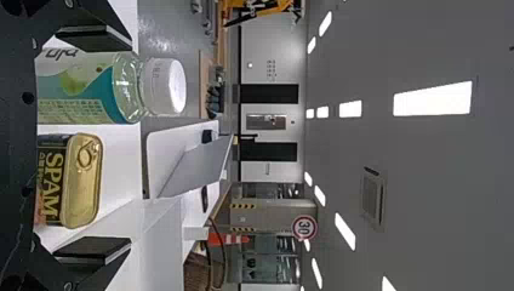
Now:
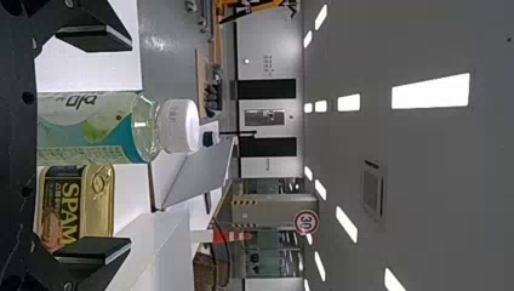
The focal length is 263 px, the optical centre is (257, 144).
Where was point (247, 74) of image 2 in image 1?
[251, 78]
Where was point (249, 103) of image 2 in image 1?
[251, 107]
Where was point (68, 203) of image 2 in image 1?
[51, 172]
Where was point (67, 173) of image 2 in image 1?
[52, 143]
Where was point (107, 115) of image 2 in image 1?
[87, 67]
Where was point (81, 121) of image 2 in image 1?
[61, 72]
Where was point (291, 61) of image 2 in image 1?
[295, 66]
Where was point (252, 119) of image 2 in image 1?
[254, 123]
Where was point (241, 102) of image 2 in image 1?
[243, 106]
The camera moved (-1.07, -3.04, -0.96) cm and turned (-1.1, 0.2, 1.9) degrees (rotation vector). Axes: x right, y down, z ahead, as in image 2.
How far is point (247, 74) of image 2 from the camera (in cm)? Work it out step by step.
Same point in image 1: (251, 78)
Lens distortion: small
Without the rotation = (251, 78) rotated by (1.1, -0.2, -1.9) degrees = (248, 73)
Shift in x = 248 − 247 = 1 px, too small to triangulate
Depth by eye ≈ 717.5 cm
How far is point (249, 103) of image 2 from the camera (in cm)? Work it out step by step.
Same point in image 1: (251, 107)
Lens distortion: small
Without the rotation = (251, 107) rotated by (1.1, -0.2, -1.9) degrees = (249, 102)
Shift in y = 102 − 103 = -1 px, too small to triangulate
Depth by eye ≈ 731.1 cm
